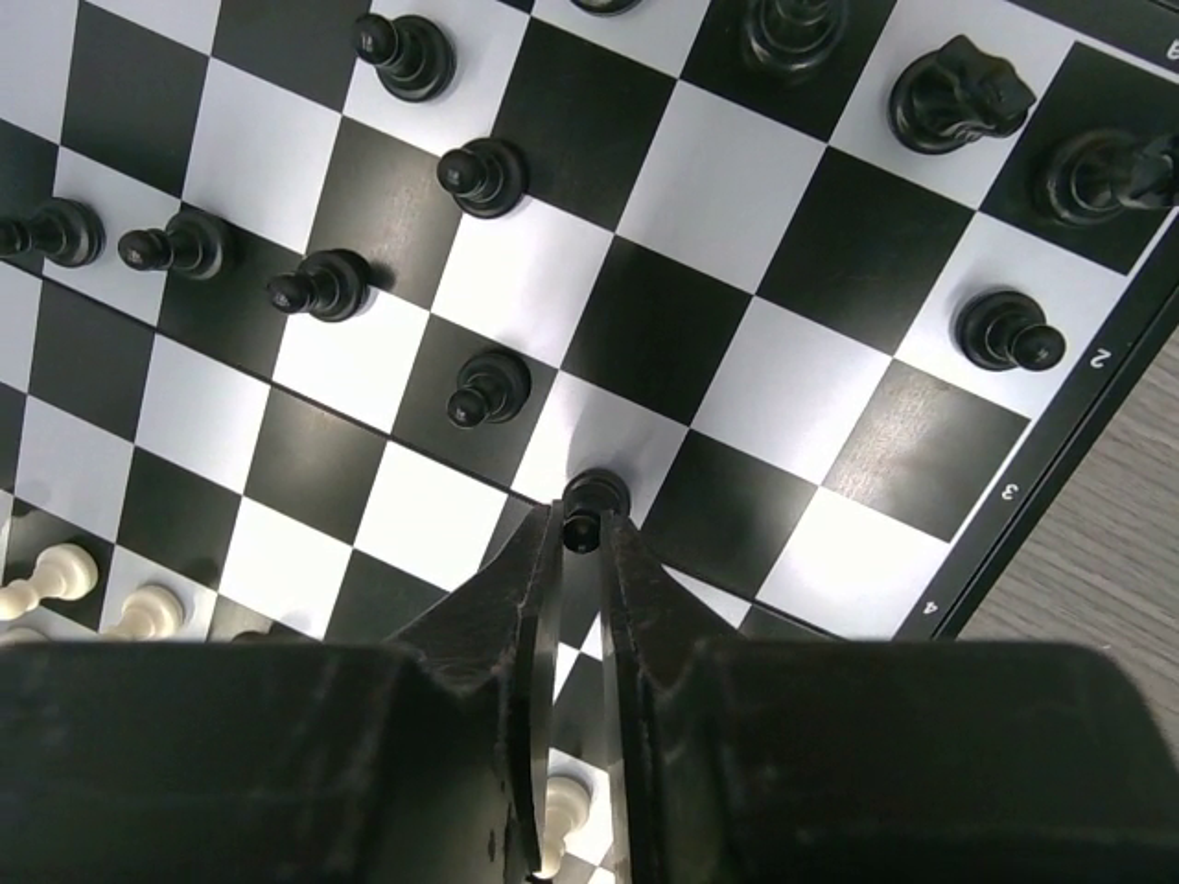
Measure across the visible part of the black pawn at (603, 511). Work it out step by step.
Actual span ≈ 1.4 cm
Endpoints: (564, 511), (629, 511)
Span in the image = 629 − 564 = 65 px
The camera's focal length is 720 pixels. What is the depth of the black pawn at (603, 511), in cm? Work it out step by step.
Depth = focal length × actual span / span in the image = 720 × 1.4 / 65 = 15.5 cm
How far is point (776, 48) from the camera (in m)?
0.13
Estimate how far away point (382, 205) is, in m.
0.15
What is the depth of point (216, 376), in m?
0.17
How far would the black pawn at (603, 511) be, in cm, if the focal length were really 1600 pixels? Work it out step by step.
Depth = focal length × actual span / span in the image = 1600 × 1.4 / 65 = 34.5 cm
